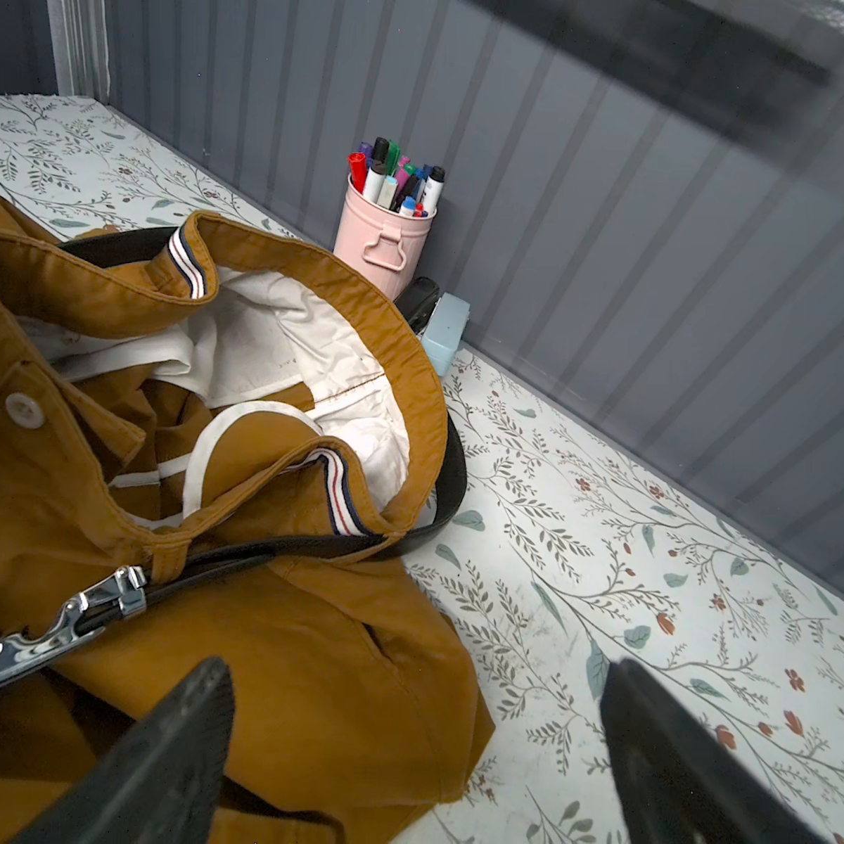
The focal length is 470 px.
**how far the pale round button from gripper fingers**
7 in away.

